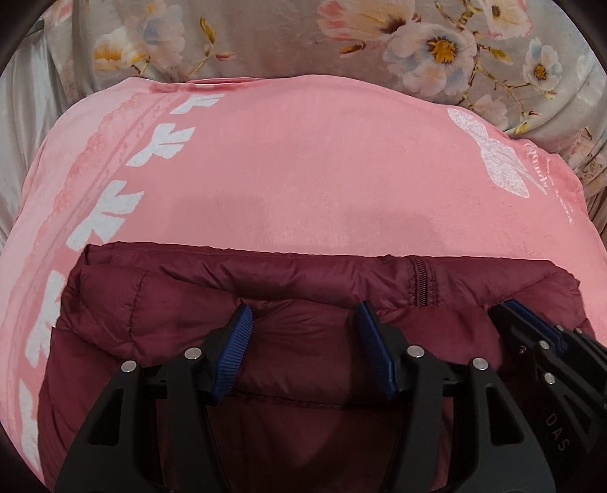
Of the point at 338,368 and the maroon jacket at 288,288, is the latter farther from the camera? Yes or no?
yes
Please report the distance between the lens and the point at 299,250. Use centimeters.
19 centimetres
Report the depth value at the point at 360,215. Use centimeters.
22 centimetres
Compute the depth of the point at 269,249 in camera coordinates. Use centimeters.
19 centimetres
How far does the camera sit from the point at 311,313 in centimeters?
12 centimetres
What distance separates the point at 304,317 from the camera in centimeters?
11 centimetres
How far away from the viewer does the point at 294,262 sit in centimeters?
13 centimetres
